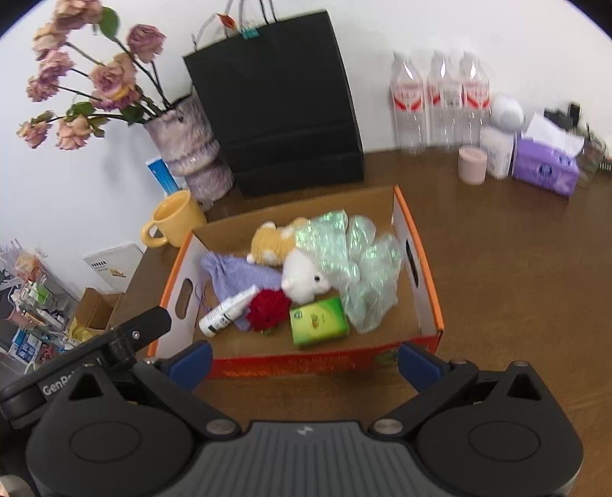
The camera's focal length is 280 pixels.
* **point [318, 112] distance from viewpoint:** 41.1 cm
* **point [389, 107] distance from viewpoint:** 50.0 cm
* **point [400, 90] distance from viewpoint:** 42.6 cm
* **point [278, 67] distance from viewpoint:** 35.4 cm
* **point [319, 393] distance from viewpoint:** 29.9 cm
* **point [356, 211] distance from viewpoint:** 40.7 cm
